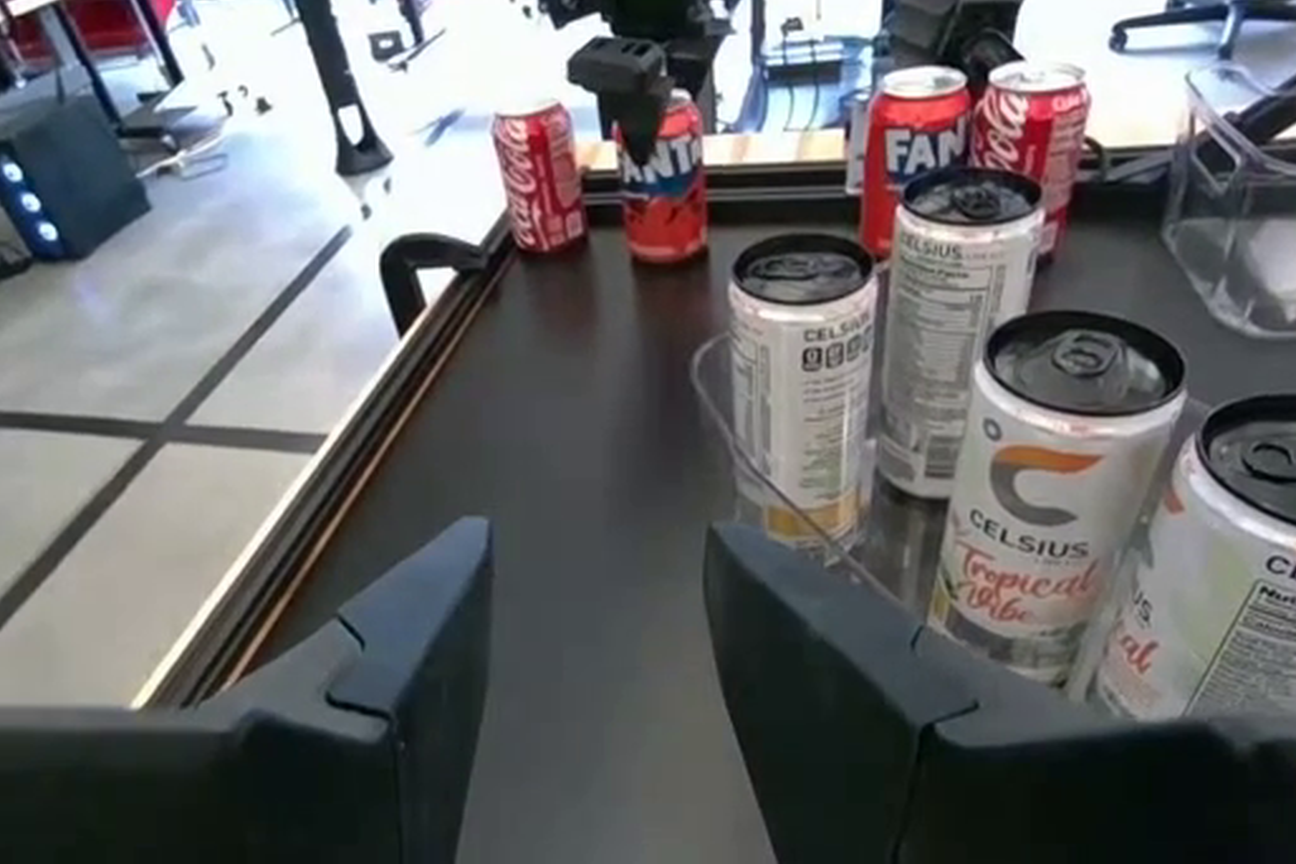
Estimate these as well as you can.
Q: If the silver can at pixel [1080, 372] were pushed to the red soda can at pixel [534, 140], would it move closer to the viewer or farther from the viewer?
(A) farther
(B) closer
A: (A)
Q: in this photo, which way does the silver can at pixel [1080, 372] have to slide to end up at the red soda can at pixel [534, 140]: right or left?
(A) right
(B) left
A: (B)
Q: I'm curious, is the red soda can at pixel [534, 140] narrower than 3 cm?
(A) No
(B) Yes
A: (A)
Q: Which direction in the image, down or up, should the red soda can at pixel [534, 140] be moved toward the silver can at pixel [1080, 372]?
(A) down
(B) up
A: (A)
